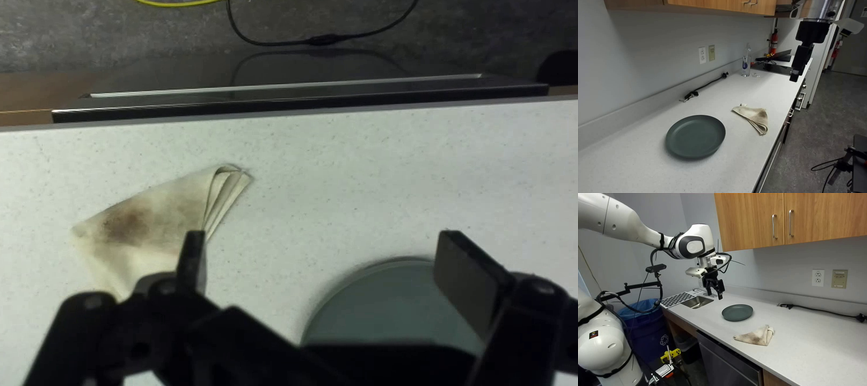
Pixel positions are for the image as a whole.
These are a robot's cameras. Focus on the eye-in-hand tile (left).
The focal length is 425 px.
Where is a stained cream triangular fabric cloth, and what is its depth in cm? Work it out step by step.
Position in the image: (153, 219)
Edges: (88, 266), (248, 186)
Apparent size = √((248 - 88)² + (266 - 186)²) = 179 px
True size ≈ 19.5 cm
Distance from the camera = focal length · true size / apparent size = 425 · 19.5 / 179 = 46.3 cm
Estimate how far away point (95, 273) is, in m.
0.475
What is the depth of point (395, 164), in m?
0.467
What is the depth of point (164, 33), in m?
1.245
